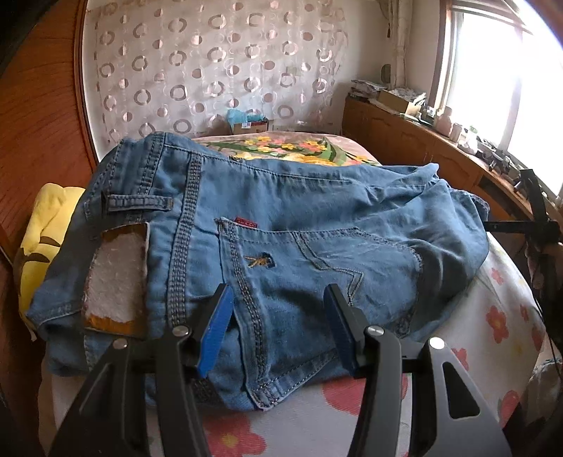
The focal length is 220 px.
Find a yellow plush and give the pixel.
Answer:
(46, 239)

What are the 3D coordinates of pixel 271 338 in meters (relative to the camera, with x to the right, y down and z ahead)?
(-0.005, 0.061, 0.116)

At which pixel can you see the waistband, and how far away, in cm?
(151, 165), 14.0 cm

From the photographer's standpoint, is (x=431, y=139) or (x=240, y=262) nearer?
(x=240, y=262)

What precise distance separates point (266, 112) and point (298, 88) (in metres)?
0.38

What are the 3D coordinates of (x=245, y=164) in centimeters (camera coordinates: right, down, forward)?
(-3.4, -6.8, 20.3)

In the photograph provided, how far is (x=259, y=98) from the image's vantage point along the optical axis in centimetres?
164.1

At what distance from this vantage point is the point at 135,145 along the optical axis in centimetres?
13.6

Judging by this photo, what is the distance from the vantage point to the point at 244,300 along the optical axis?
0.405ft

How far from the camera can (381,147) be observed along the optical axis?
160.4 centimetres

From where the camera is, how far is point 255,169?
0.688ft

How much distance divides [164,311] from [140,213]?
0.233 ft

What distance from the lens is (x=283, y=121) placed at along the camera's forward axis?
5.982 ft

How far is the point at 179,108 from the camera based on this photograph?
1457 mm

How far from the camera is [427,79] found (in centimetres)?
119.4

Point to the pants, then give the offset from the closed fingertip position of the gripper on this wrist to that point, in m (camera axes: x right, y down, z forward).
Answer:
[281,246], offset (0.002, -0.024, 0.052)

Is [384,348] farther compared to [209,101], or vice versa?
[209,101]

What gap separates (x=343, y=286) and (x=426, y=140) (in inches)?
61.34

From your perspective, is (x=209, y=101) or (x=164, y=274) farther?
(x=209, y=101)

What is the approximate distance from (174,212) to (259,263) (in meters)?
0.07
